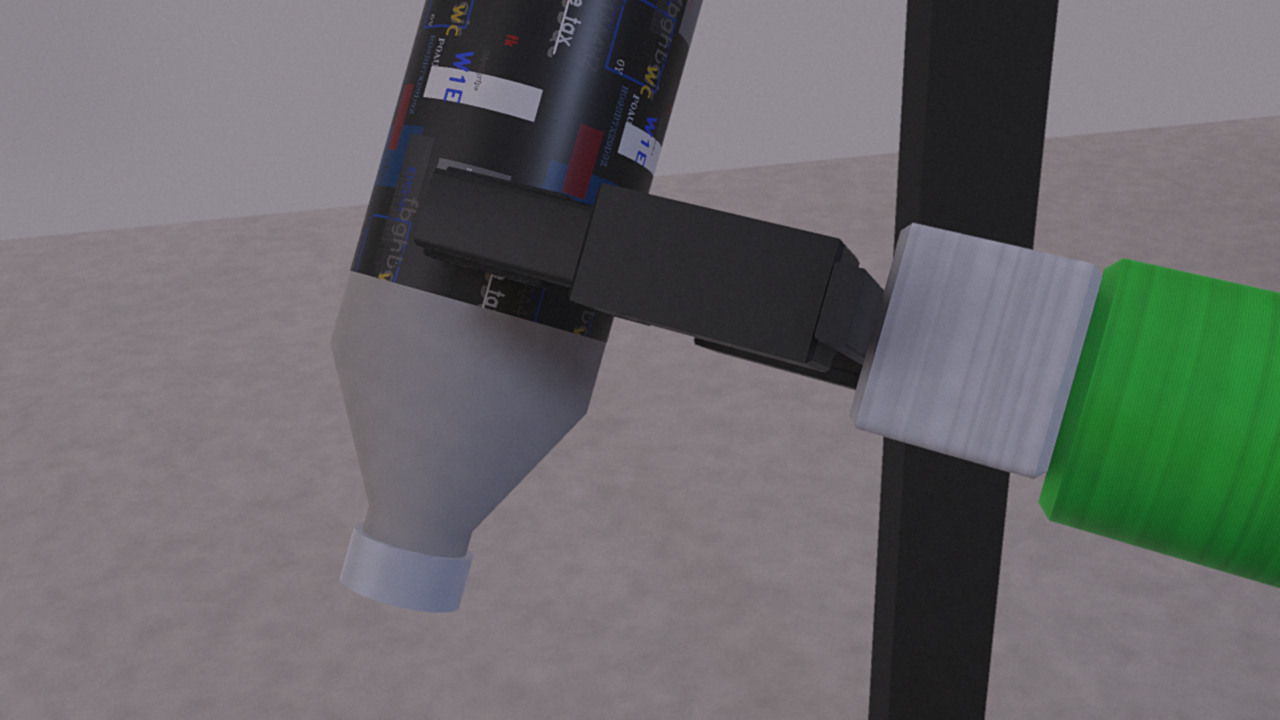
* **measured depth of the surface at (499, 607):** 200.1cm.
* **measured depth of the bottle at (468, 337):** 27.1cm.
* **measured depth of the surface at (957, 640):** 128.1cm.
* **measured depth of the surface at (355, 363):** 28.0cm.
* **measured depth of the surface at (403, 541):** 29.1cm.
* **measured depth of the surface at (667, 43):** 28.6cm.
